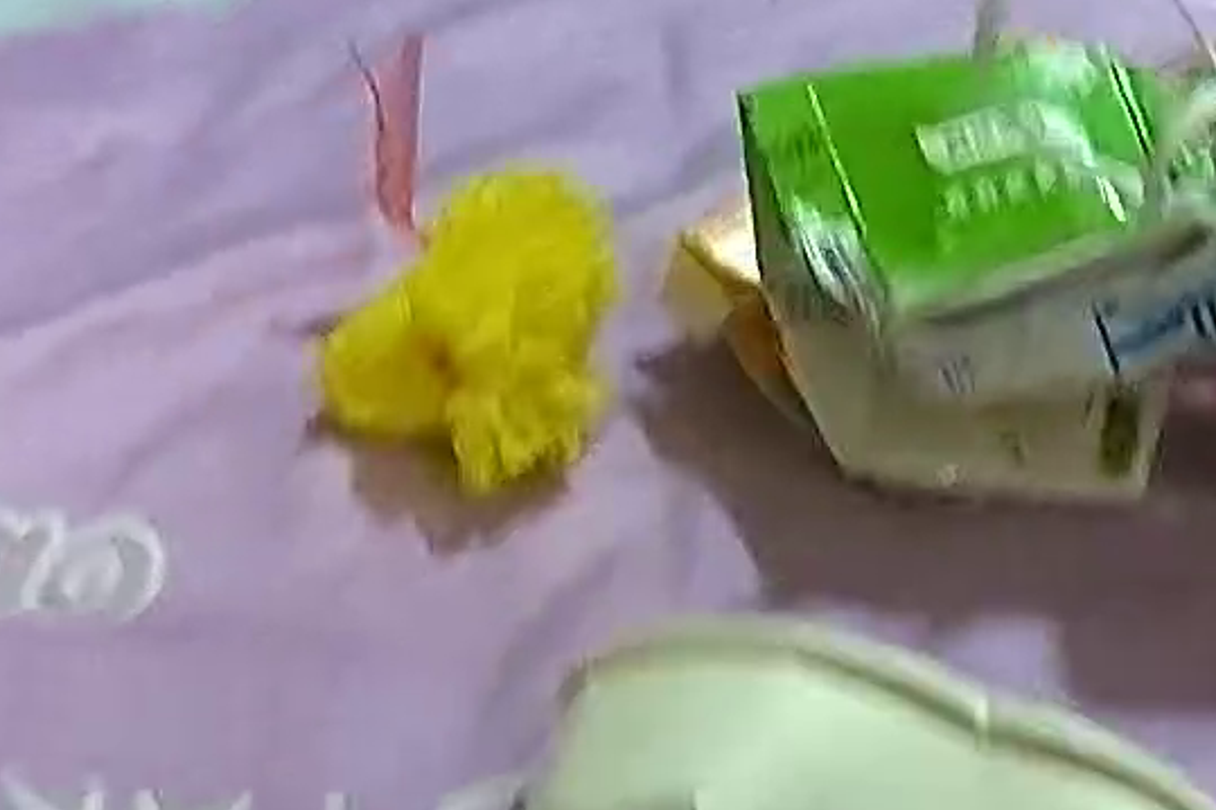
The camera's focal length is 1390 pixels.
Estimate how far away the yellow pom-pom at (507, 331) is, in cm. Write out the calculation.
True size ≈ 3.9 cm
Edges: (396, 276), (604, 379)
Apparent size = √((604 − 396)² + (379 − 276)²) = 232 px
Depth = focal length × true size ÷ apparent size = 1390 × 3.9 ÷ 232 = 23.4 cm
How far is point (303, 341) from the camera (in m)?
0.265
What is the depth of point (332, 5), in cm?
39.3
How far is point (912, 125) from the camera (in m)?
0.215
